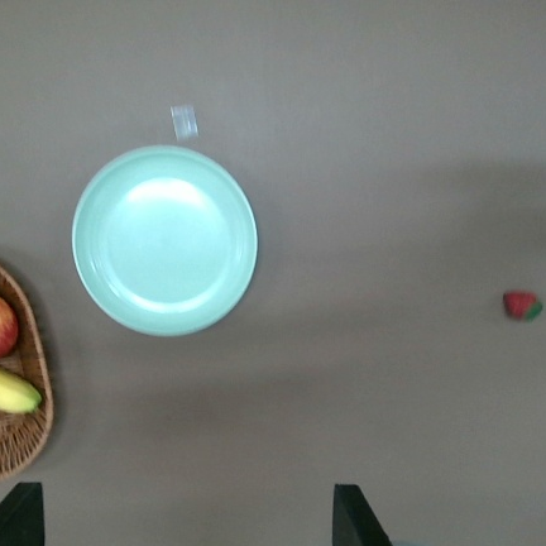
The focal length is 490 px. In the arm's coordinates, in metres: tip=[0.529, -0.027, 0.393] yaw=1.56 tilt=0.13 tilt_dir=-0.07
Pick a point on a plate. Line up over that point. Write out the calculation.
Plate: at (164, 228)
Where the gripper would land: (214, 288)
Offset right in the image ≈ -0.054 m
Offset up in the image ≈ 0.066 m
Image right, in the arm's axes = (cos(yaw), sin(yaw)) = (cos(1.56), sin(1.56)) = (0.011, 1.000)
Image up, in the arm's axes = (-sin(yaw), cos(yaw)) = (-1.000, 0.011)
Move = offset right * image right + offset up * image up = -0.054 * (0.011, 1.000) + 0.066 * (-1.000, 0.011) = (-0.067, -0.053) m
Goal = tip + move = (0.529, -0.027) + (-0.067, -0.053) = (0.462, -0.080) m
Distance to move = sqrt((-0.067)^2 + (-0.053)^2) = 0.085 m
Lined up before moving (within 0.02 m)? 0.085 >= 0.02, so no
